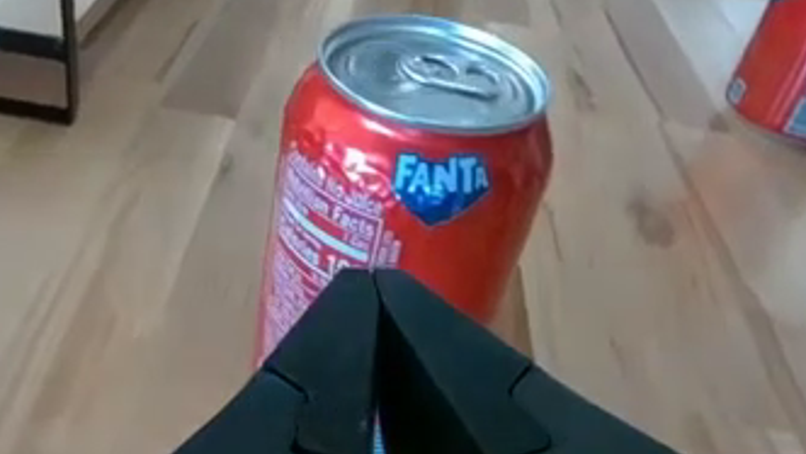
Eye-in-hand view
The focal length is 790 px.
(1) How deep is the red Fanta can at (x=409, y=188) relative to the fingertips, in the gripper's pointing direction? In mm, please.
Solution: 58 mm or so.
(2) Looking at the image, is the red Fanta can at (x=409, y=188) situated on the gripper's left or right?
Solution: right
